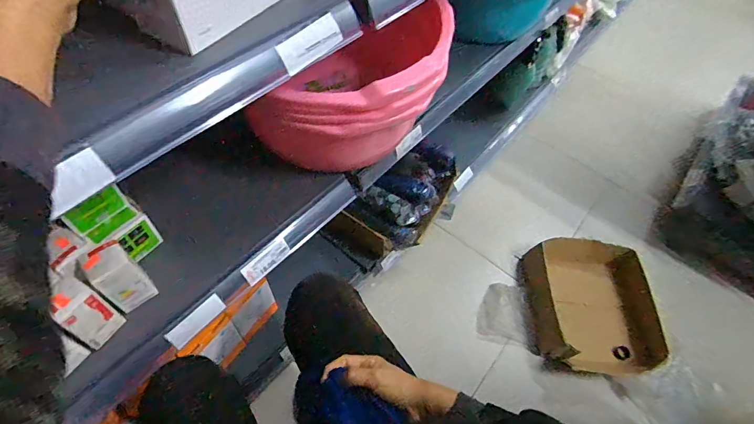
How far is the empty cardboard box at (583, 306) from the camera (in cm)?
114.7
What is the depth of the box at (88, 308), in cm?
55.5
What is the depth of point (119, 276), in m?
0.556
